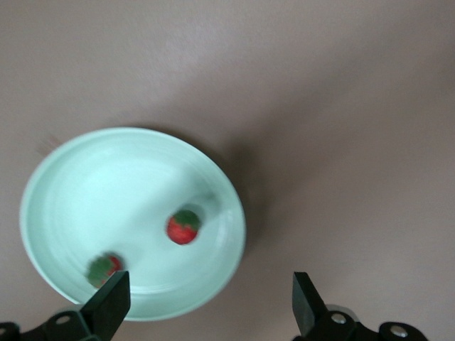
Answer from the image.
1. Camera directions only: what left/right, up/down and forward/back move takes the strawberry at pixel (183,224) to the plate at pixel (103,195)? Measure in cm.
Left: 7.8 centimeters, up: 2.6 centimeters, forward: 1.0 centimeters
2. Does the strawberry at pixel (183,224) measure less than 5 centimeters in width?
Yes
